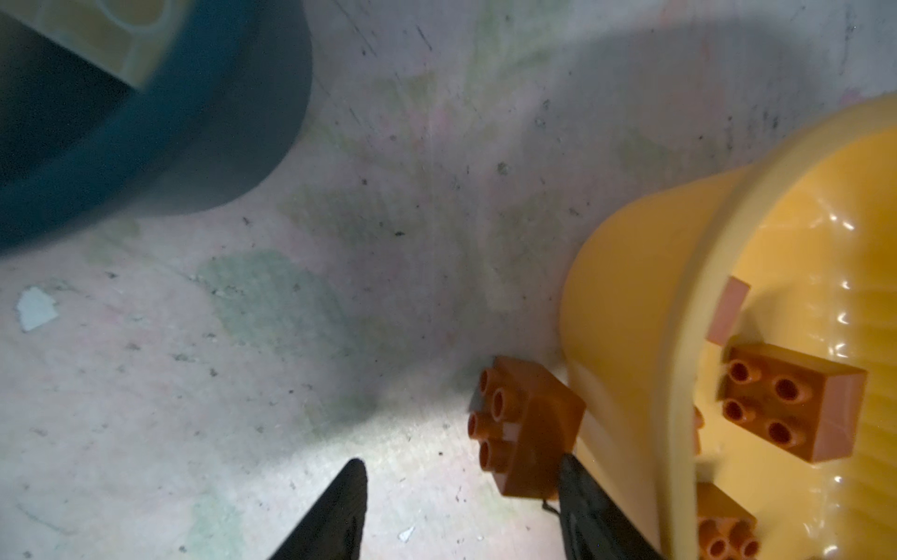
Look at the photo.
> Suppose a robot must pull the yellow container @ <789, 222>, not push it, so it ends up further off-centre in the image. Which side of the yellow container @ <789, 222> should the gripper hold, left or right?
right
> Suppose a robot must pull the yellow container @ <789, 222>, not push it, so it lines up with the image centre. Which side of the yellow container @ <789, 222> should the gripper hold, right or left?
left
